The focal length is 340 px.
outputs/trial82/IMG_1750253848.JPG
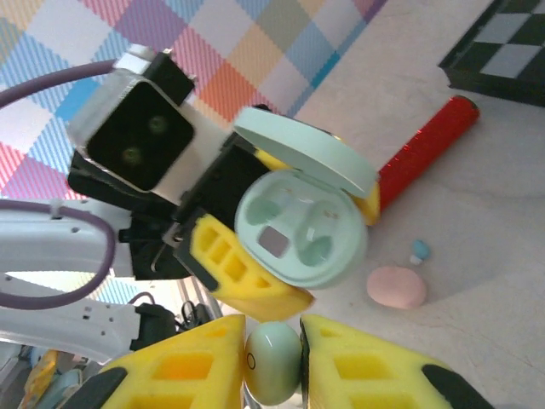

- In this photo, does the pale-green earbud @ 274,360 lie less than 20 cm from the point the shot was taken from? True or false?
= True.
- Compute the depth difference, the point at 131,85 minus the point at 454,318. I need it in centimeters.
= -18.2
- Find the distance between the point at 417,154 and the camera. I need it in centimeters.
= 39.5
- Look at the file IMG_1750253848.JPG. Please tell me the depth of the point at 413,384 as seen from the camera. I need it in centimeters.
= 5.8
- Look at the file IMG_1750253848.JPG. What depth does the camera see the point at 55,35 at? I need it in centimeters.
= 51.6
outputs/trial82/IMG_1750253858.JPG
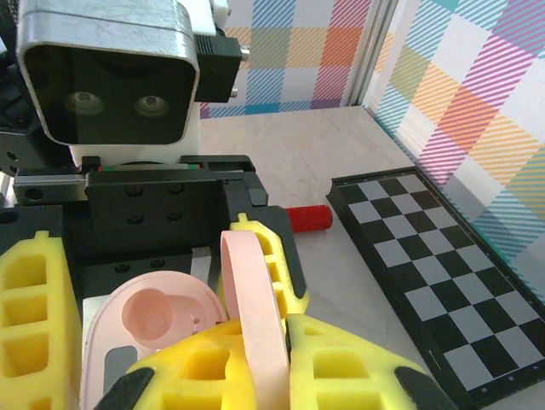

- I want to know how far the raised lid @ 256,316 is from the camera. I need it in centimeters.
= 6.9
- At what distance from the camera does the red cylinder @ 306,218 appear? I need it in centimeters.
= 50.9
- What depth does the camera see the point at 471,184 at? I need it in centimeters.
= 60.1
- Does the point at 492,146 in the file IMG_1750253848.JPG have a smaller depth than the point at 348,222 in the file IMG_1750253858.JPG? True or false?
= True.
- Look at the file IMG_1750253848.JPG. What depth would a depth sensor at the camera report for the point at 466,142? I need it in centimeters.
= 39.4
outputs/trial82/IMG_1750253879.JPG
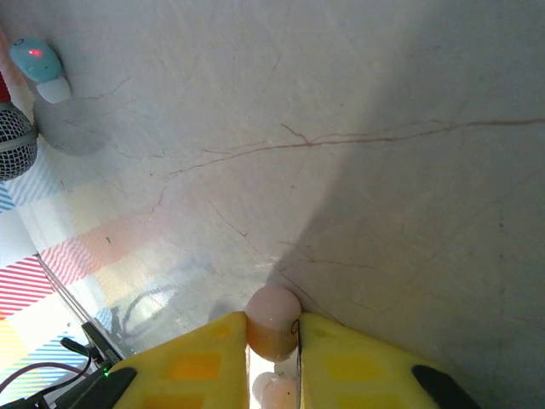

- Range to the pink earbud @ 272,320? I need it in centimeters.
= 8.5
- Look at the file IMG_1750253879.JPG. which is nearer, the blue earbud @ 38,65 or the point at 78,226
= blue earbud @ 38,65
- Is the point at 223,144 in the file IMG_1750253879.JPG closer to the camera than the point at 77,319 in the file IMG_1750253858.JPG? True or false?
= True.
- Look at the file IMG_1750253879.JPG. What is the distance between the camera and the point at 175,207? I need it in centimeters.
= 12.1
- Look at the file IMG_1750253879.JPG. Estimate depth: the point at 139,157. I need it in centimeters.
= 12.6
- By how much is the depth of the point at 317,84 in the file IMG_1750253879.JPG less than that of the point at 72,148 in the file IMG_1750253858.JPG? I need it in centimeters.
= 6.6
